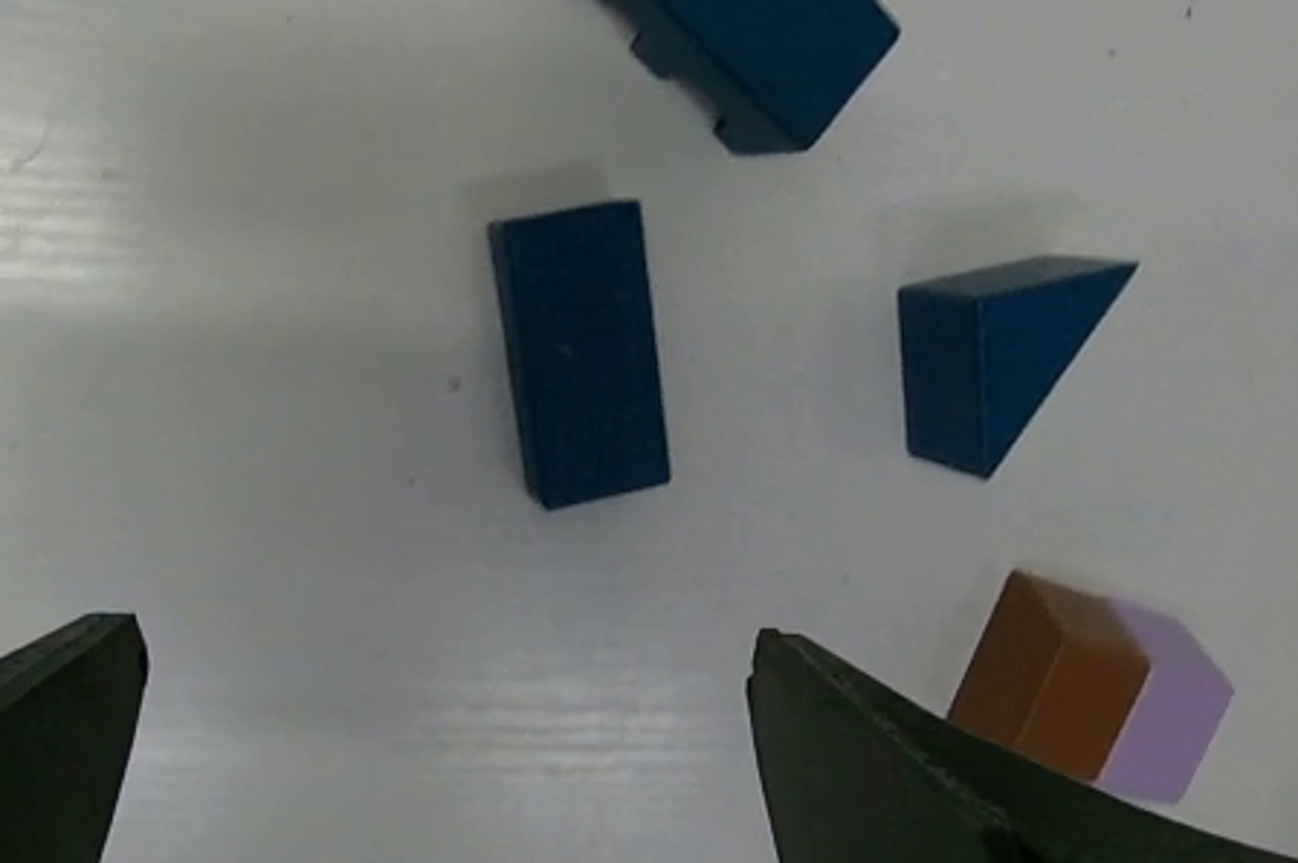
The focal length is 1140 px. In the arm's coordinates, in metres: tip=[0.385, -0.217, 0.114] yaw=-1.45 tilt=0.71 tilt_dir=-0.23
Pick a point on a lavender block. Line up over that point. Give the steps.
Lavender block: at (1183, 705)
Spot straight below the gripper: (327, 501)
Error right in the picture ≈ 0.210 m
Error up in the picture ≈ -0.058 m
Picture right, in the arm's axes = (cos(yaw), sin(yaw)) = (cos(-1.45), sin(-1.45)) = (0.121, -0.993)
Picture up, in the arm's axes = (-sin(yaw), cos(yaw)) = (0.993, 0.121)
Move = error right × picture right + error up × picture up = 0.210 × (0.121, -0.993) + (-0.058) × (0.993, 0.121) = (-0.032, -0.216) m
Target = tip + move = (0.385, -0.217) + (-0.032, -0.216) = (0.353, -0.433) m
Length of the move = √((-0.032)² + (-0.216)²) = 0.218 m
Lined up before moving (within 0.02 m)? 0.218 ≥ 0.02, so no
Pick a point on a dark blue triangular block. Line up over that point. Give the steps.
Dark blue triangular block: at (995, 334)
Spot straight below the gripper: (327, 501)
Error right in the picture ≈ 0.135 m
Error up in the picture ≈ 0.035 m
Picture right, in the arm's axes = (cos(yaw), sin(yaw)) = (cos(-1.45), sin(-1.45)) = (0.121, -0.993)
Picture up, in the arm's axes = (-sin(yaw), cos(yaw)) = (0.993, 0.121)
Move = error right × picture right + error up × picture up = 0.135 × (0.121, -0.993) + 0.035 × (0.993, 0.121) = (0.051, -0.130) m
Target = tip + move = (0.385, -0.217) + (0.051, -0.130) = (0.436, -0.347) m
Length of the move = √(0.051² + (-0.130)²) = 0.140 m
Lined up before moving (within 0.02 m)? 0.140 ≥ 0.02, so no
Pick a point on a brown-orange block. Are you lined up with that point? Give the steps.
Brown-orange block: at (1053, 682)
Spot straight below the gripper: (327, 501)
Error right in the picture ≈ 0.168 m
Error up in the picture ≈ -0.048 m
Picture right, in the arm's axes = (cos(yaw), sin(yaw)) = (cos(-1.45), sin(-1.45)) = (0.121, -0.993)
Picture up, in the arm's axes = (-sin(yaw), cos(yaw)) = (0.993, 0.121)
Move = error right × picture right + error up × picture up = 0.168 × (0.121, -0.993) + (-0.048) × (0.993, 0.121) = (-0.027, -0.173) m
Target = tip + move = (0.385, -0.217) + (-0.027, -0.173) = (0.358, -0.390) m
Length of the move = √((-0.027)² + (-0.173)²) = 0.175 m
Lined up (within 0.02 m)? 0.175 ≥ 0.02, so no
